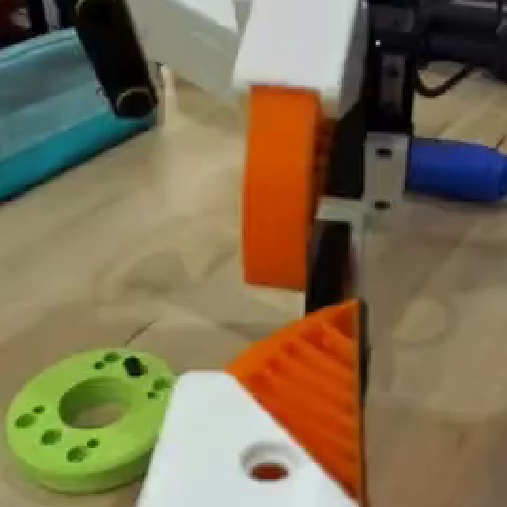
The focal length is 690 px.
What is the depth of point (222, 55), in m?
0.306
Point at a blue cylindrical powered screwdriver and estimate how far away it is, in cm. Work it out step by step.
Location: (458, 169)
Endpoints: (461, 198), (469, 144)
Size in the image = sqrt((469 - 461)^2 + (198 - 144)^2) = 55 px
True size ≈ 4.5 cm
Distance from the camera = focal length * true size / size in the image = 690 * 4.5 / 55 = 56.5 cm
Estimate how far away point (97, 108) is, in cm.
63.4
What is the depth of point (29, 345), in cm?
42.5
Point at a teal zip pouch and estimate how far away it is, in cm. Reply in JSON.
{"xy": [8, 118], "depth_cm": 56.5}
